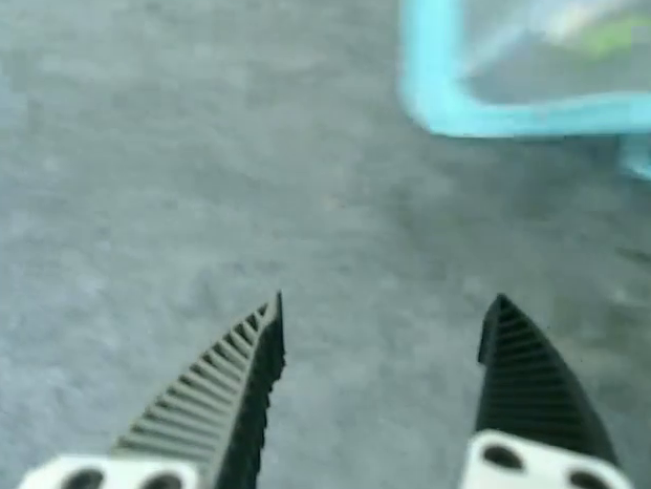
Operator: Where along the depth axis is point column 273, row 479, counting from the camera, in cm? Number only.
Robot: 19.8
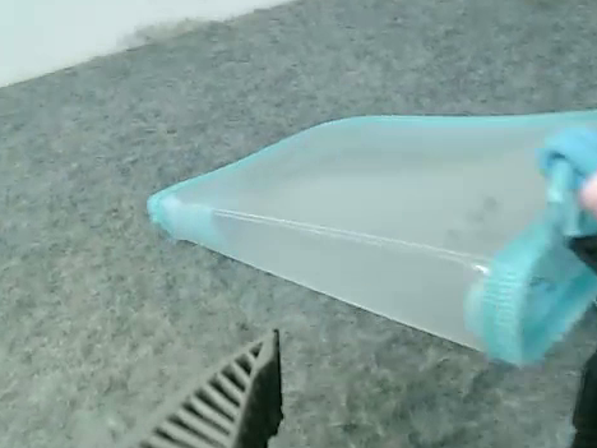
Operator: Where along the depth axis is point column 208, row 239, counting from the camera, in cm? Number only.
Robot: 26.7
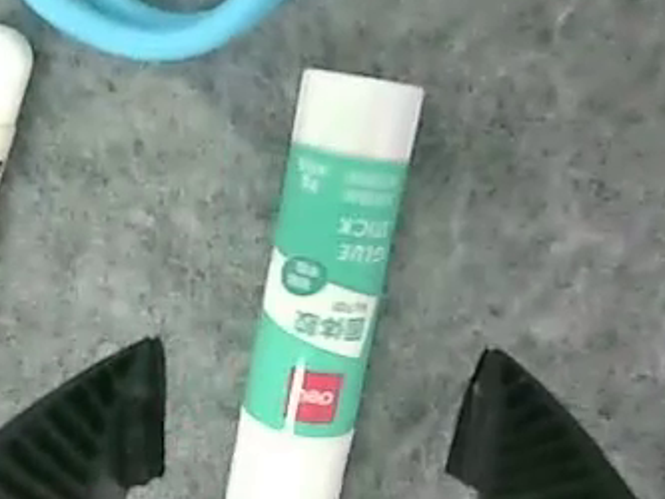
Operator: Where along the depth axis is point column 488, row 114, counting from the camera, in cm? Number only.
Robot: 16.0
